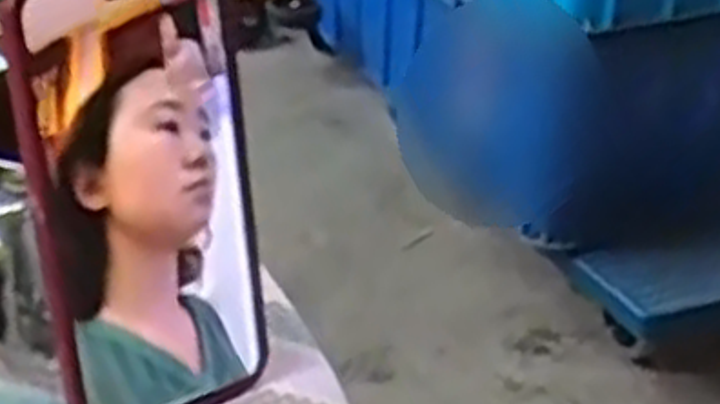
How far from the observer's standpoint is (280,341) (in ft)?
1.602

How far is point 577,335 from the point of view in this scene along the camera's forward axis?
1.899 m

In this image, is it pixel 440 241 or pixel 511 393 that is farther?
pixel 440 241

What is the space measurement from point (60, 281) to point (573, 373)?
1474mm

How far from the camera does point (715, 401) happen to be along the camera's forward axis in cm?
176.5

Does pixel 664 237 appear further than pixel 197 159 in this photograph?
Yes

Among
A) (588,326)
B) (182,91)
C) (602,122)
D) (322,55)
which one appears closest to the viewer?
(182,91)

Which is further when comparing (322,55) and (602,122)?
(322,55)

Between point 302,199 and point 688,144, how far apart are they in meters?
0.692

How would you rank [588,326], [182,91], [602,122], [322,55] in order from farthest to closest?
[322,55] > [588,326] > [602,122] > [182,91]

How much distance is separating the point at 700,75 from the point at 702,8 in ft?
0.361

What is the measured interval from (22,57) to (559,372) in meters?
1.510

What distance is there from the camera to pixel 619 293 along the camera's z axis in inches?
69.58

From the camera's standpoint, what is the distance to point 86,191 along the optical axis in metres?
0.403

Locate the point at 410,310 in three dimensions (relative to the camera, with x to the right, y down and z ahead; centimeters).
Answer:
(7.8, 17.0, 200.5)

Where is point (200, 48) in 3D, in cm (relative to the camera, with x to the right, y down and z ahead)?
(-5.2, -5.0, 41.7)

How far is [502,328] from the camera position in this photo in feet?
6.469

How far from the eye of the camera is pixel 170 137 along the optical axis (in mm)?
417

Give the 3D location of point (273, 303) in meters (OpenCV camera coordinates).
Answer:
(-0.034, 0.040, 0.506)

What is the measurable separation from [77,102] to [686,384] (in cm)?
152.3

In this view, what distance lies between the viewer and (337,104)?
98.38 inches

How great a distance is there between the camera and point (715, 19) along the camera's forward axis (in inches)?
67.94

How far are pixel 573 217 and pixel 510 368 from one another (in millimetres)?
239
